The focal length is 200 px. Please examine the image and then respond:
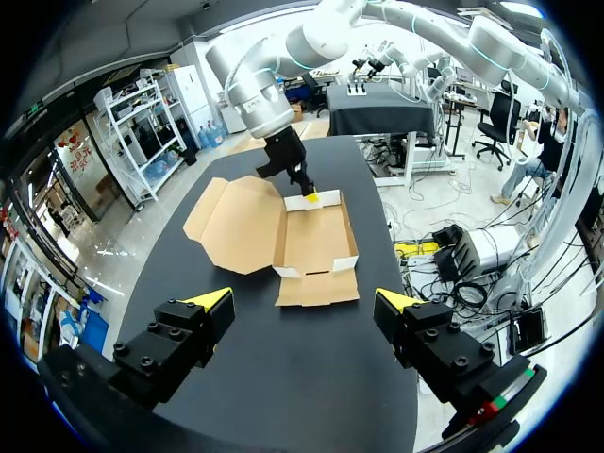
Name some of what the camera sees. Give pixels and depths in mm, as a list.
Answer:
- box (311,241): 423 mm

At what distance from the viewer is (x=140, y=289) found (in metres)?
0.406

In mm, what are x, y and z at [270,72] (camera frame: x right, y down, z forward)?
(-66, -296, 310)

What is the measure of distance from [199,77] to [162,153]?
2.166m

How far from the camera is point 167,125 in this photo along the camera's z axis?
8.797ft

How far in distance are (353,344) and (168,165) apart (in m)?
3.686

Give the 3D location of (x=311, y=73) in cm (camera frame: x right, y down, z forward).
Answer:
(17.8, -328.9, 353.4)

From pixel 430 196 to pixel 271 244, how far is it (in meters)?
1.626

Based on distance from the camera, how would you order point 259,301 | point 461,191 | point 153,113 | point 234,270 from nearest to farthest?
point 234,270
point 259,301
point 461,191
point 153,113

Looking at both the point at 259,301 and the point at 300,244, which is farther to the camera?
the point at 300,244

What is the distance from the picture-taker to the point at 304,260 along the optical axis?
1.283 feet

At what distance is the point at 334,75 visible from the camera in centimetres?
338.1

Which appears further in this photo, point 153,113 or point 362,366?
point 153,113

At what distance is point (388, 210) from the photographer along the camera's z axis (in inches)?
57.87

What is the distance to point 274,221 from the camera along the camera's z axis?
0.418 meters

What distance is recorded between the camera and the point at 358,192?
0.506 meters

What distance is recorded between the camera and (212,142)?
3336mm

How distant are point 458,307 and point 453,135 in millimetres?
2770
